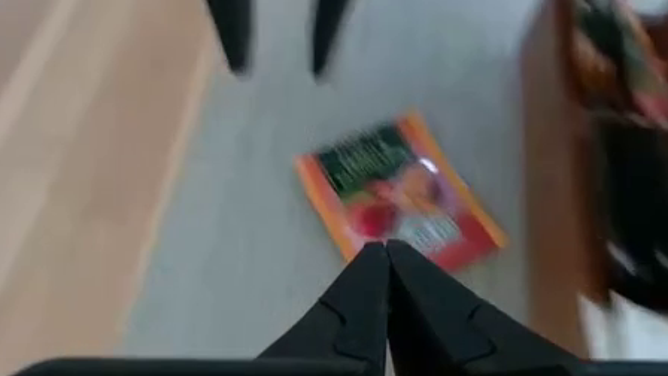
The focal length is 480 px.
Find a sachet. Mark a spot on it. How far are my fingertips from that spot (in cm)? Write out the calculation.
Where the fingertips would meet: at (388, 262), depth ≈ 11.0 cm
Sachet: at (401, 191), depth ≈ 21.8 cm
Forward = object depth - fingertip depth = 21.8 - 11.0 = 10.8 cm
Right of the fingertips ≈ 1.6 cm
Down from the fingertips ≈ -1.3 cm
Total distance = sqrt(forward^2 + right^2 + down^2) = sqrt(10.8^2 + 1.6^2 + (-1.3)^2) = 11.0 cm
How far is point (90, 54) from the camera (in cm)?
25.6
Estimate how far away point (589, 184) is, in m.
0.160
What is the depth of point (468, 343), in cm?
6.1
